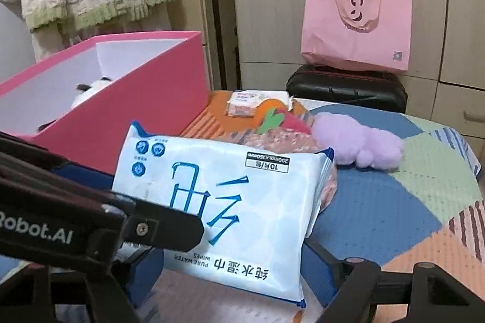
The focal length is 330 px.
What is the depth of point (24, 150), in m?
0.15
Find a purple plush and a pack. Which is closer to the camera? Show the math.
Purple plush: pixel (369, 147), depth ≈ 30.3 cm
Pack: pixel (255, 200), depth ≈ 14.5 cm
Comparison: 14.5 < 30.3
Answer: pack
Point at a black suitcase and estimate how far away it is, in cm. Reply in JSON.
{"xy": [376, 90], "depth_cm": 81.5}
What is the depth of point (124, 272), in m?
0.10
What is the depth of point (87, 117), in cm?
25.1
